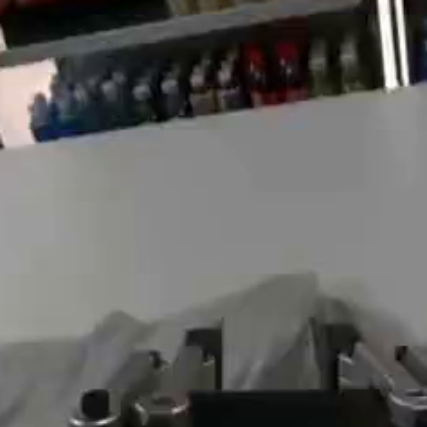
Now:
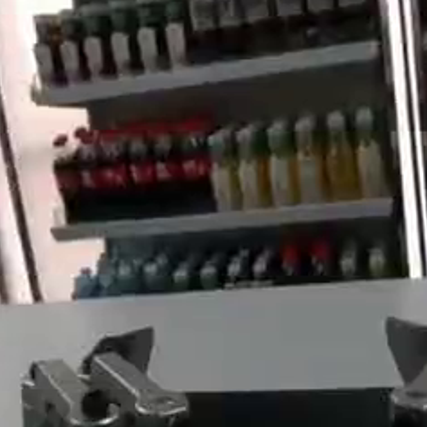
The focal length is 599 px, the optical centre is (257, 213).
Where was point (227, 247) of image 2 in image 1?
[188, 56]
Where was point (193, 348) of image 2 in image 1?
[162, 195]
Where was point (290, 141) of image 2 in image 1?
out of view
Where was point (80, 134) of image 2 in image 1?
out of view
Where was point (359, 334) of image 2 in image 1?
[343, 162]
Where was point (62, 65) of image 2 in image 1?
out of view
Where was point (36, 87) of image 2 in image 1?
out of view
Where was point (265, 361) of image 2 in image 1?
[243, 204]
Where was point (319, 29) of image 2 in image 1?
out of view
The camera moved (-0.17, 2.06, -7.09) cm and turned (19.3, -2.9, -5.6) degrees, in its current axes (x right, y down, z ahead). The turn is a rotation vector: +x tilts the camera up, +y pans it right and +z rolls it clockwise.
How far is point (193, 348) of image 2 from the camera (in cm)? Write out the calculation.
Match in image 1: (162, 195)
Lens distortion: small
Without the rotation = (162, 195) rotated by (-19.3, 2.9, 5.6) degrees = (182, 394)
Shift in y = 394 - 348 = 46 px
Pixels from centre = 394 - 213 = 181 px
Depth = (focal length * move down - pixels from centre * move ahead) / shift = (599 * 2.06 - 181 * (-7.09)) / 46 = (1233.94 - (-1283.29)) / 46 = 2517.23 / 46 = 54.7 cm
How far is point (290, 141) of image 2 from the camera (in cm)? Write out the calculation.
Match in image 1: out of view, so can't triangulate
Depth ≈ 145.3 cm
